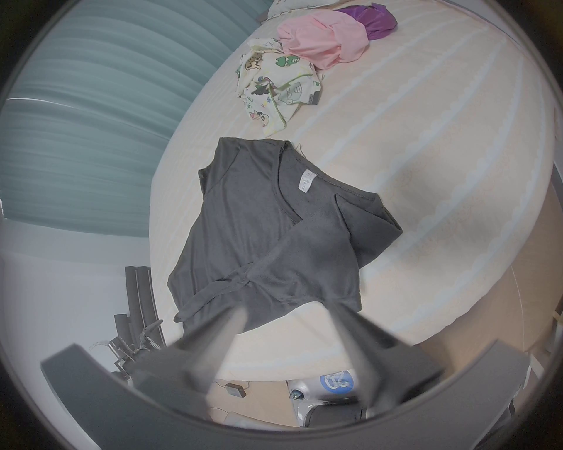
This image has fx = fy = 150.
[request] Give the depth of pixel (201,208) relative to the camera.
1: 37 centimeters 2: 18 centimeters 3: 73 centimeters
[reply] 1
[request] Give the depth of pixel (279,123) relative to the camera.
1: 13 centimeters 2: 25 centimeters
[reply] 2
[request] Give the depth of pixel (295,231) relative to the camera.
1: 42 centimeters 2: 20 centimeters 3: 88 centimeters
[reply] 2
